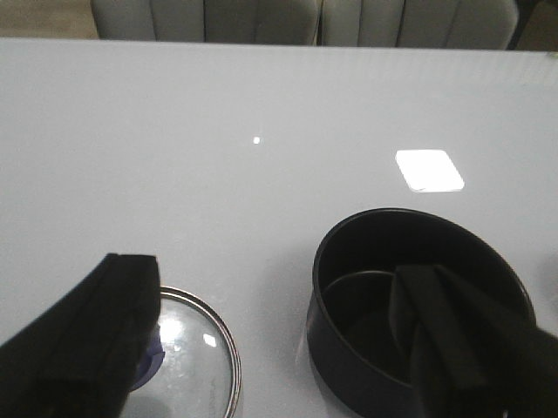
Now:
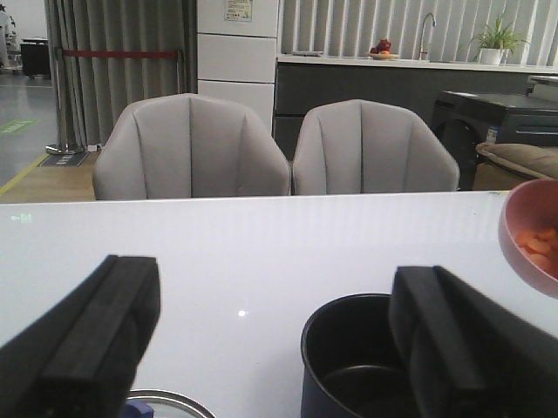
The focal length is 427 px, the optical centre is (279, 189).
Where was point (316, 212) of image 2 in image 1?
[343, 72]
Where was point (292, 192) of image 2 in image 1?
[319, 35]
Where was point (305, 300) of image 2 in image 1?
[322, 187]
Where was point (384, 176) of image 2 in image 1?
[429, 18]
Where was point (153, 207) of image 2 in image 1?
[160, 54]
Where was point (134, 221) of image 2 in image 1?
[140, 73]
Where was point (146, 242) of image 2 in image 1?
[153, 102]
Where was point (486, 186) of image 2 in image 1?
[540, 29]
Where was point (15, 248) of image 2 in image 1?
[12, 102]
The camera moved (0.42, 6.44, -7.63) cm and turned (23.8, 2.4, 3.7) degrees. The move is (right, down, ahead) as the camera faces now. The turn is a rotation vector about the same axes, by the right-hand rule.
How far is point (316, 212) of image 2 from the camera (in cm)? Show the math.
In image 1: (343, 72)
Lens distortion: small
Corrected for the turn = (343, 72) rotated by (-23.8, -2.4, -3.7) degrees = (321, 249)
Parallax in y = 249 − 212 = 37 px
Pixels from centre = 249 − 189 = 60 px
Depth = (focal length × move down − pixels from centre × move ahead) / parallax = (427 × 6.44 − 60 × (-7.63)) / 37 = (2749.88 − (-457.8)) / 37 = 3207.68 / 37 = 86.7 cm
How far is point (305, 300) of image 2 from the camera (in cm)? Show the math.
In image 1: (322, 187)
Lens distortion: small
Corrected for the turn = (322, 187) rotated by (-23.8, -2.4, -3.7) degrees = (313, 372)
Parallax in y = 372 − 300 = 72 px
Pixels from centre = 372 − 189 = 183 px
Depth = (focal length × move down − pixels from centre × move ahead) / parallax = (427 × 6.44 − 183 × (-7.63)) / 72 = (2749.88 − (-1396.29)) / 72 = 4146.17 / 72 = 57.6 cm
